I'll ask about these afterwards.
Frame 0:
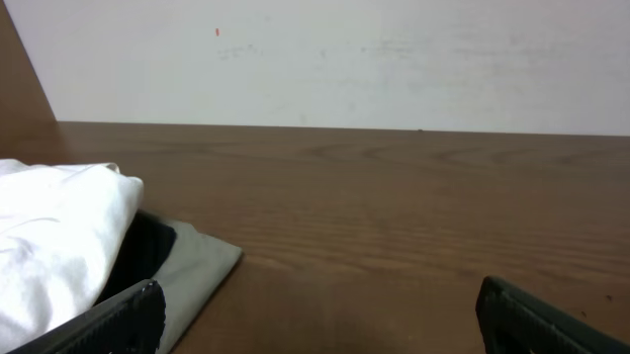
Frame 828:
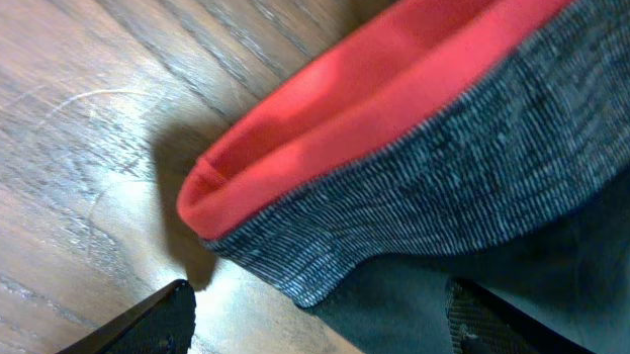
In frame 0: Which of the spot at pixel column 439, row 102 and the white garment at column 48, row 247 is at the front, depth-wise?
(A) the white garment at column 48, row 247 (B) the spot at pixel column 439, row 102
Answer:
A
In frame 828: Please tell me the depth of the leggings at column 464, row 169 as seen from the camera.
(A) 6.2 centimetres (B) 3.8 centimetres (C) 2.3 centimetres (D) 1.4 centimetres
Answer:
A
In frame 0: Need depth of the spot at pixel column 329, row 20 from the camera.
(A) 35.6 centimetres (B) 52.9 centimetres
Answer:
B
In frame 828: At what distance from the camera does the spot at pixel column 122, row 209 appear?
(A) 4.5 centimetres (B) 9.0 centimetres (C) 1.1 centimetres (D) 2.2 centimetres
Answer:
B
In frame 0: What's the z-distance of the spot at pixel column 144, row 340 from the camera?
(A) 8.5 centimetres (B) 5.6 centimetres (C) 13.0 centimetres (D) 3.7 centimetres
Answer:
A
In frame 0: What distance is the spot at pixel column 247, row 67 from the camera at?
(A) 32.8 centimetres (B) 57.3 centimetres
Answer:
B
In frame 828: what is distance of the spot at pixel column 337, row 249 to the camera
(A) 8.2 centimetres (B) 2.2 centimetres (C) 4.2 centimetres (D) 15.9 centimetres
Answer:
A
